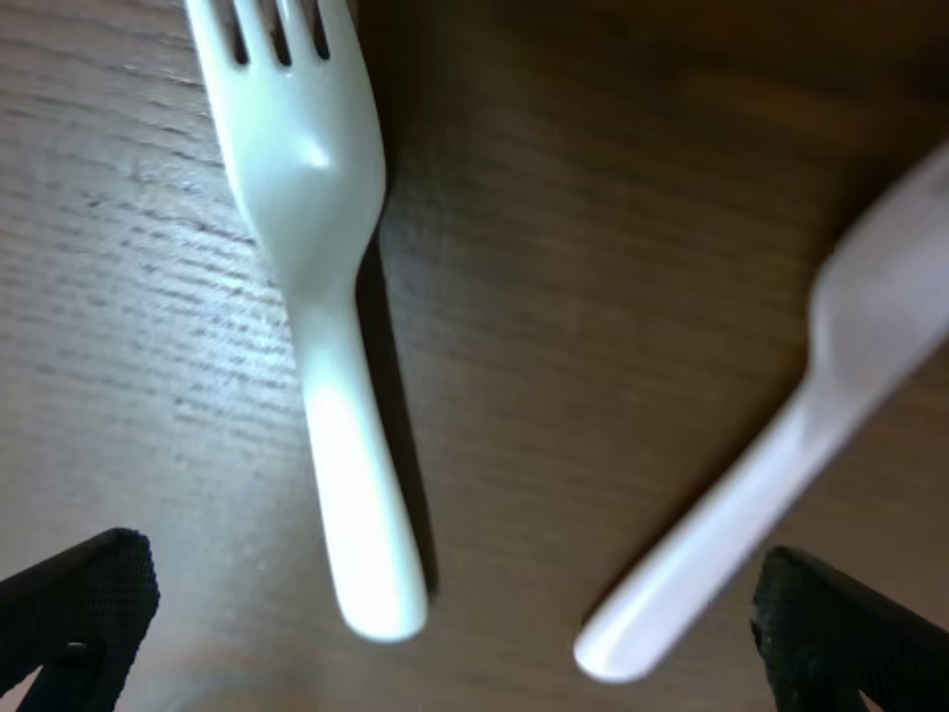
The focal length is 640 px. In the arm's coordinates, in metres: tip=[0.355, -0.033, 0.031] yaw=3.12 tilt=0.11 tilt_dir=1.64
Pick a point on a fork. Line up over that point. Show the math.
Fork: pixel (293, 107)
Going straight down, the gripper lands at: (447, 415)
Gap right in the image ≈ -0.023 m
Gap up in the image ≈ 0.061 m
Image right, in the arm's axes = (cos(yaw), sin(yaw)) = (cos(3.12), sin(3.12)) = (-1.000, 0.022)
Image up, in the arm's axes = (-sin(yaw), cos(yaw)) = (-0.022, -1.000)
Move = gap right × image right + gap up × image up = -0.023 × (-1.000, 0.022) + 0.061 × (-0.022, -1.000) = (0.022, -0.062) m
Target = tip + move = (0.355, -0.033) + (0.022, -0.062) = (0.377, -0.095) m
Distance to move = √(0.022² + (-0.062)²) = 0.066 m
Already lined up (within 0.02 m)? 0.066 ≥ 0.02, so no
